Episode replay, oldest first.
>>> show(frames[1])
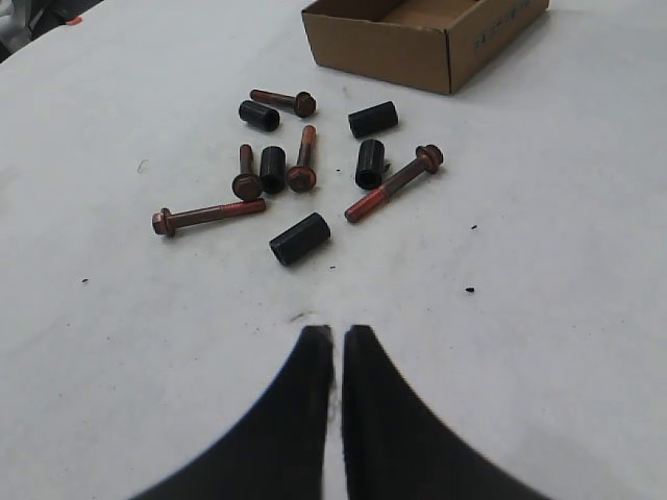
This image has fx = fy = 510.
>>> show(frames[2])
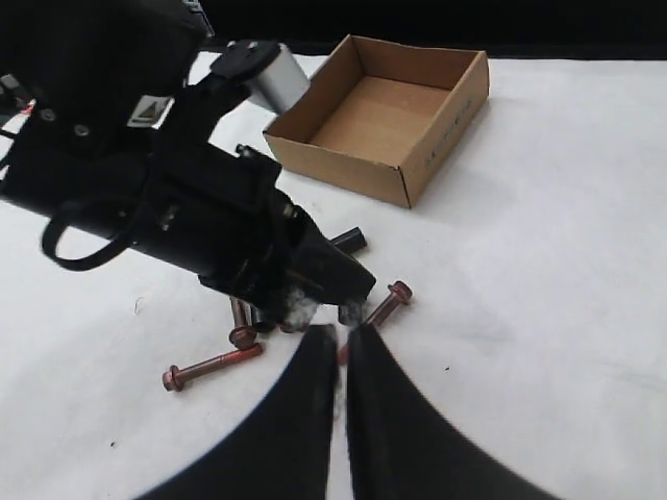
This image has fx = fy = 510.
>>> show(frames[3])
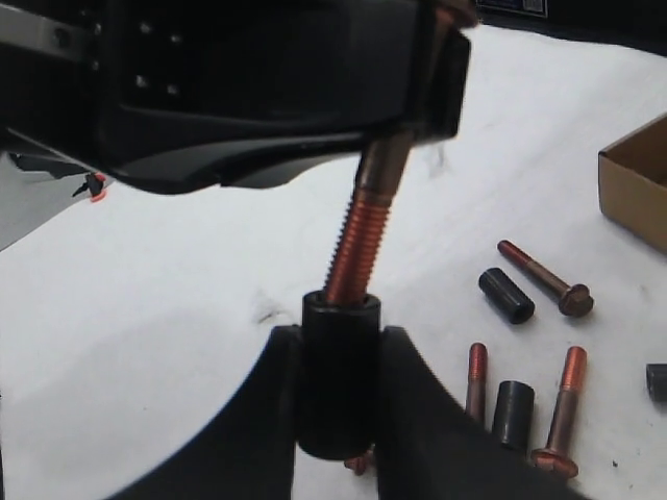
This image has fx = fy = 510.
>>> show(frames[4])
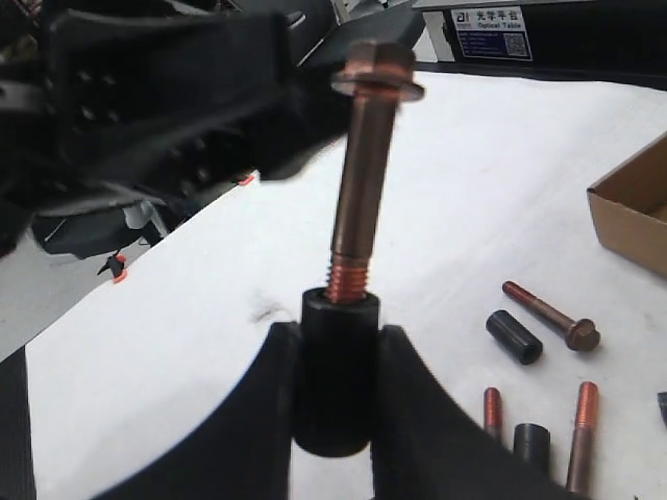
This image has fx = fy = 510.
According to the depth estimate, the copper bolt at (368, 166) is 0.103 m from the camera.
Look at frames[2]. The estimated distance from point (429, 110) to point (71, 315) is 0.386 m.
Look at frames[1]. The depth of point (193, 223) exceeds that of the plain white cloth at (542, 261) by 0.075 m.
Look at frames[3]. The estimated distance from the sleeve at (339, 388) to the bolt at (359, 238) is 0.031 m.
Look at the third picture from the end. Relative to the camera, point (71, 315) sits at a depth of 0.466 m.
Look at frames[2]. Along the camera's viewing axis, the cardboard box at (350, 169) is 0.436 m out.
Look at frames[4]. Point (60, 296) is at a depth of 2.184 m.
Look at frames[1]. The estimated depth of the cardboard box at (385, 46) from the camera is 0.407 m.
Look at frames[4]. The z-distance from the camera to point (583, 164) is 0.420 m.
